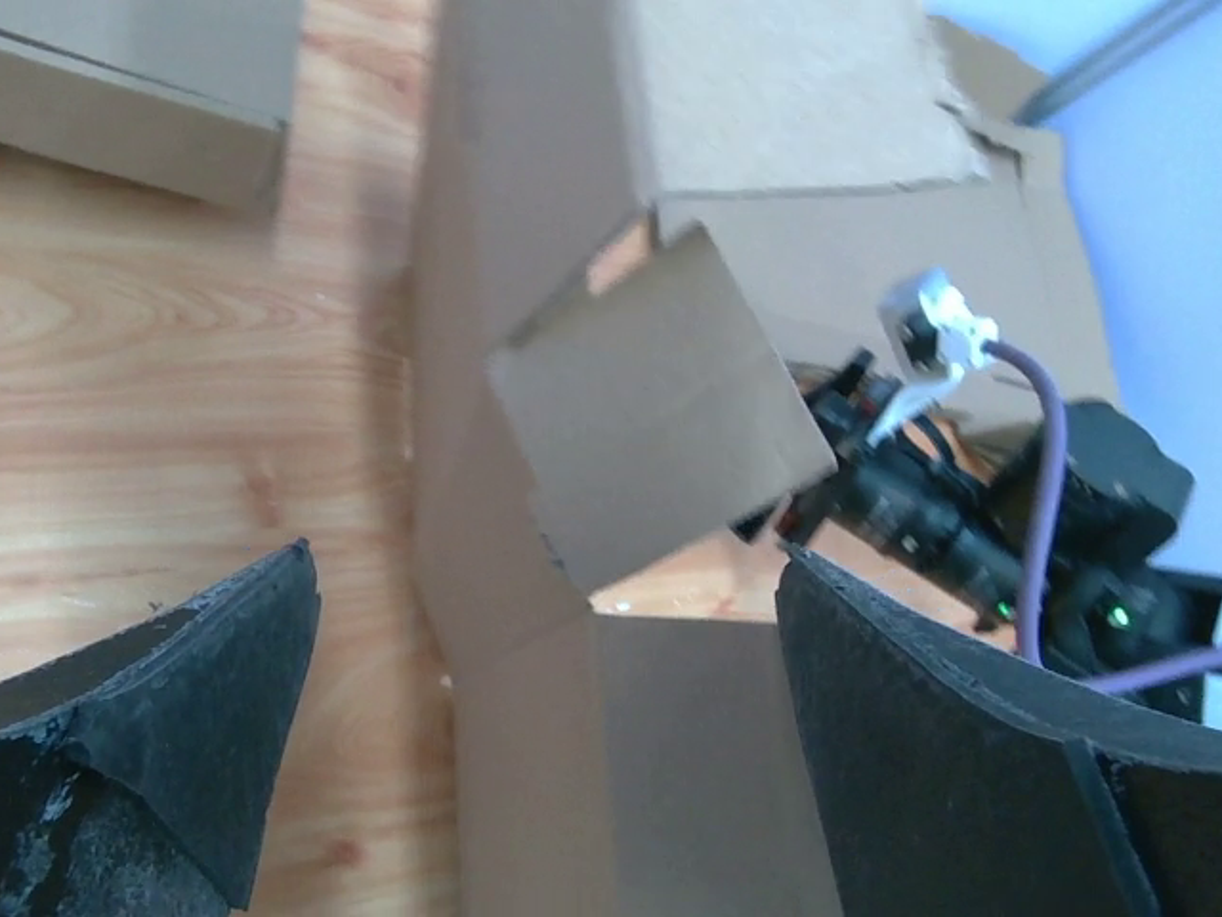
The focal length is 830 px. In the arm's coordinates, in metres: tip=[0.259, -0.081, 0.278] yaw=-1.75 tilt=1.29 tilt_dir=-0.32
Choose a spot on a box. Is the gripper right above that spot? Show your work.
Box: pixel (132, 86)
Where the gripper would land: (276, 691)
Error right in the image ≈ -0.099 m
Error up in the image ≈ 0.201 m
Image right, in the arm's axes = (cos(yaw), sin(yaw)) = (cos(-1.75), sin(-1.75)) = (-0.178, -0.984)
Image up, in the arm's axes = (-sin(yaw), cos(yaw)) = (0.984, -0.178)
Move = error right · image right + error up · image up = -0.099 · (-0.178, -0.984) + 0.201 · (0.984, -0.178) = (0.215, 0.062) m
Target = tip + move = (0.259, -0.081) + (0.215, 0.062) = (0.474, -0.019) m
Length of the move = √(0.215² + 0.062²) = 0.224 m
Lined up (within 0.02 m)? 0.224 ≥ 0.02, so no
